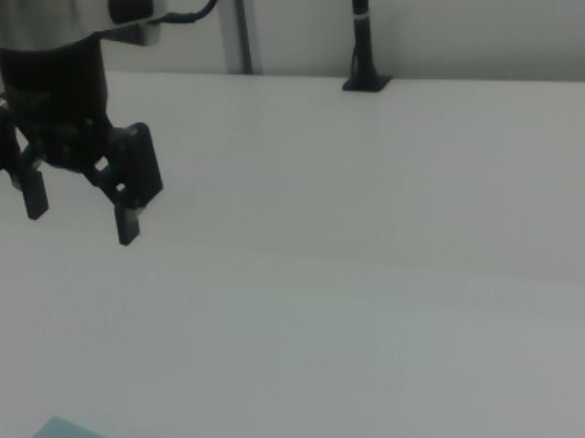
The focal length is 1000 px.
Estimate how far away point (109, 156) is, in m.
0.777
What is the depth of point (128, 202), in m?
0.769
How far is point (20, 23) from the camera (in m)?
0.668
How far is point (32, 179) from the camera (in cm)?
81.8
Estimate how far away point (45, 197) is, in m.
0.840
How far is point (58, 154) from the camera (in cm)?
77.0
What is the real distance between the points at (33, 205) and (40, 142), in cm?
8.2
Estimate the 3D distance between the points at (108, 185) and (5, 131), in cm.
10.4
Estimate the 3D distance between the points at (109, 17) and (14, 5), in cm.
6.6
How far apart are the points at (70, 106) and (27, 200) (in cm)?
13.0
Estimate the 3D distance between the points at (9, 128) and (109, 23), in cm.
14.5
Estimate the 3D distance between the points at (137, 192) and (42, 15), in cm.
14.8
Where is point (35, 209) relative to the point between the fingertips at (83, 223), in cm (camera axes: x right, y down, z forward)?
-4.1, -1.3, 1.0
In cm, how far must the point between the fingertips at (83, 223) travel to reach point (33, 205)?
4.5
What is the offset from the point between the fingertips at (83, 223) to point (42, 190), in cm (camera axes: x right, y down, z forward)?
-3.6, -2.8, 1.1
